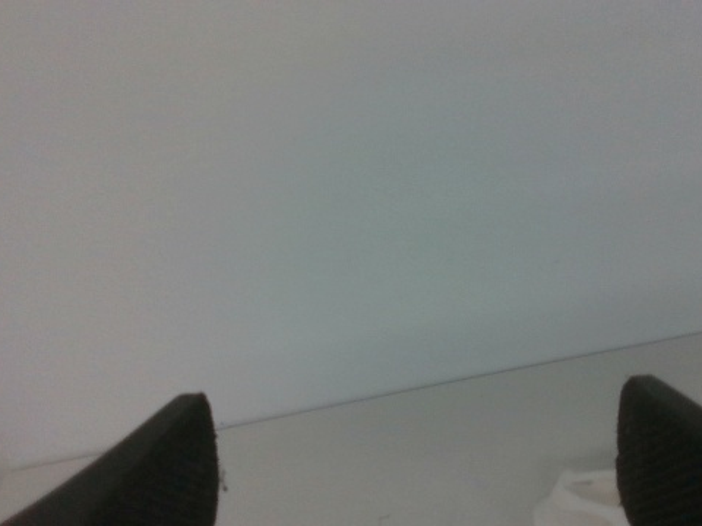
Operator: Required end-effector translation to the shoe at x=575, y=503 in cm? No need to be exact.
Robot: Right by 12 centimetres, down by 26 centimetres, forward by 27 centimetres
